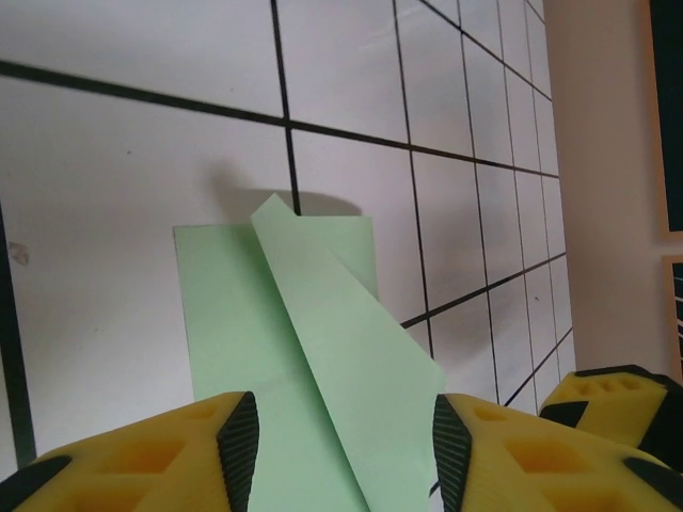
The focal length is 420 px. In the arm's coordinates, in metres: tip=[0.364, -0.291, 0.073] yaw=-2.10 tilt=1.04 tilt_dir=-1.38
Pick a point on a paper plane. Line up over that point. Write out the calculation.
Paper plane: pixel (320, 363)
Going straight down, the gripper lands at: (190, 385)
Offset right in the image ≈ 0.046 m
Offset up in the image ≈ 0.005 m
Image right, in the arm's axes = (cos(yaw), sin(yaw)) = (cos(-2.10), sin(-2.10)) = (-0.505, -0.863)
Image up, in the arm's axes = (-sin(yaw), cos(yaw)) = (0.863, -0.505)
Move = offset right × image right + offset up × image up = 0.046 × (-0.505, -0.863) + 0.005 × (0.863, -0.505) = (-0.019, -0.042) m
New position = tip + move = (0.364, -0.291) + (-0.019, -0.042) = (0.345, -0.333) m
Distance to move = √((-0.019)² + (-0.042)²) = 0.046 m
Lined up already (within 0.02 m)? 0.046 ≥ 0.02, so no
